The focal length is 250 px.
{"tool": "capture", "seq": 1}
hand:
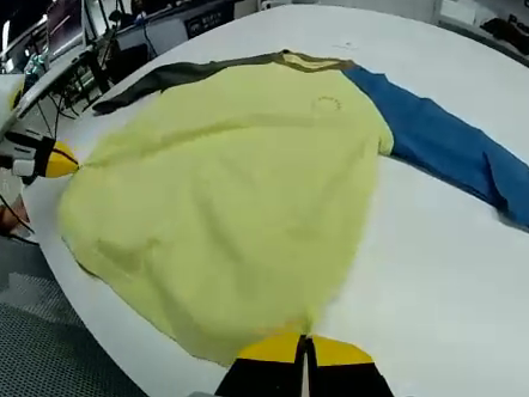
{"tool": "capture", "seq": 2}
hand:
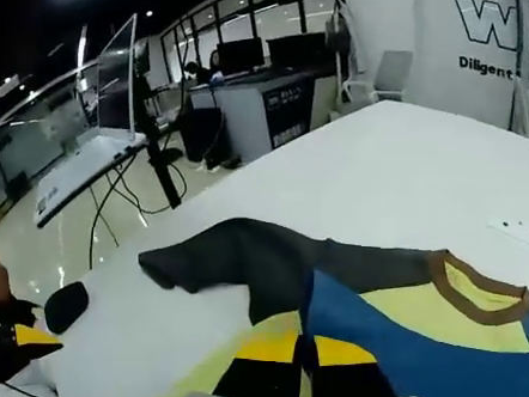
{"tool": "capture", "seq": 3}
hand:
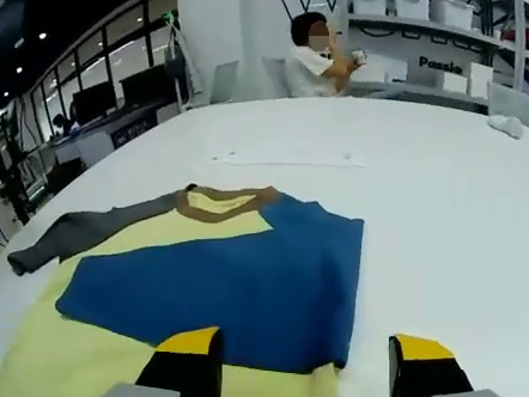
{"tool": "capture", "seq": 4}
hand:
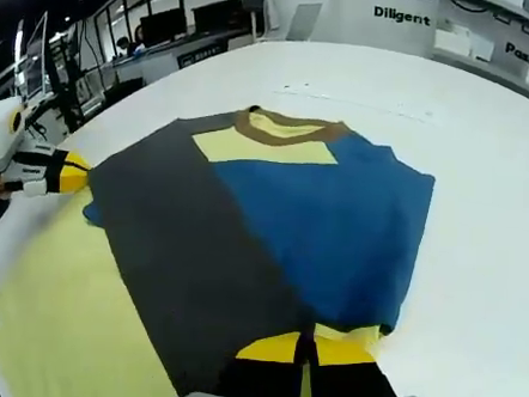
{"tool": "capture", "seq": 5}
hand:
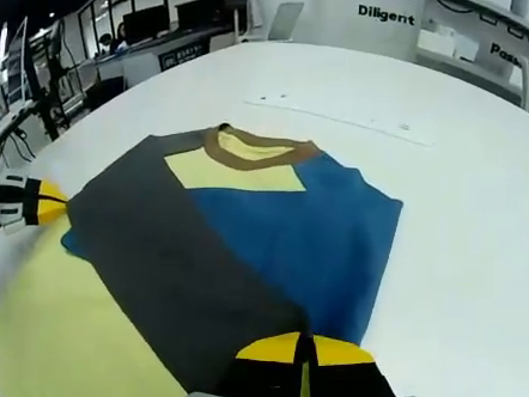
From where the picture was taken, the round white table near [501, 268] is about 14.0 centimeters away.
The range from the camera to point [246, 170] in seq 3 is 38.3 centimeters.
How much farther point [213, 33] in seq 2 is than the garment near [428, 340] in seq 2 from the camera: 393.1 centimeters.
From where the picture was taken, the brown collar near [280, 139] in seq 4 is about 25.5 centimeters away.
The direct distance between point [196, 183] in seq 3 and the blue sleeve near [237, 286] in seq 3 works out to 22.1 centimeters.
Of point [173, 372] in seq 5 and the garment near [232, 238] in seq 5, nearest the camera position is point [173, 372] in seq 5.
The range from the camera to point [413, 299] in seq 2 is 19.7 centimeters.
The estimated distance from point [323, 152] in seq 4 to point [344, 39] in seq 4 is 251.1 centimeters.
